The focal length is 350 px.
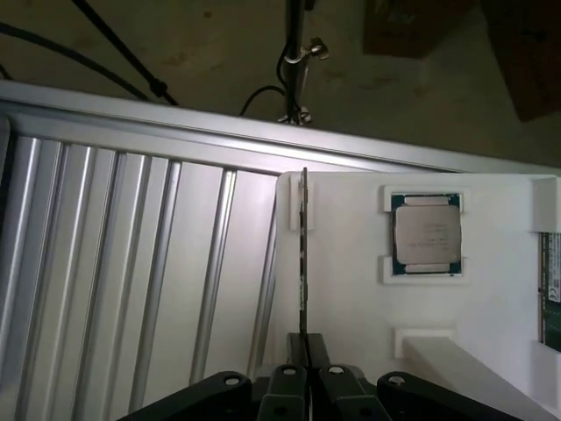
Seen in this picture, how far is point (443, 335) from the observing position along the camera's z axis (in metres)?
0.23

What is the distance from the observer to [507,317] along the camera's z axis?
0.24m

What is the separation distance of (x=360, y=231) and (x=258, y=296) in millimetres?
85

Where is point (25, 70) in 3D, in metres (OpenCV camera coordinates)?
(-0.816, -0.462, 1.097)

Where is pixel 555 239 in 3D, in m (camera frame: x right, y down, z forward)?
(0.180, 0.017, 0.222)

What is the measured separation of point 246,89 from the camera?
1.09 meters

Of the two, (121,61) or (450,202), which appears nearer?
(450,202)

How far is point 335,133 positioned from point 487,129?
1.07 metres

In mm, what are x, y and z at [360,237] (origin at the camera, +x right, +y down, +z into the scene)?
(56, 16, 239)

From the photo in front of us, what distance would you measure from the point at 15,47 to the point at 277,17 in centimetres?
85.0

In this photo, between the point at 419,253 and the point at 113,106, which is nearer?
the point at 419,253

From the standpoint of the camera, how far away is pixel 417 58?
3.619 feet

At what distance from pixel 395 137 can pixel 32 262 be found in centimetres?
103.6

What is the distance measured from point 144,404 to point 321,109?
993 mm

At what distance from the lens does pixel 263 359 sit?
244mm

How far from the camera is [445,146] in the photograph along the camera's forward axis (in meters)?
1.09

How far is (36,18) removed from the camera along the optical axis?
43.49 inches

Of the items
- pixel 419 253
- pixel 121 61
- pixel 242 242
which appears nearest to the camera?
pixel 419 253

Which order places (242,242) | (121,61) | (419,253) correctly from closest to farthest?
(419,253), (242,242), (121,61)

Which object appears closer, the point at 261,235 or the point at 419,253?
the point at 419,253

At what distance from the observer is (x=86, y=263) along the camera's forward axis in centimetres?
24.6

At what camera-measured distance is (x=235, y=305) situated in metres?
0.24

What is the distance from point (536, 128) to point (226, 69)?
39.92 inches
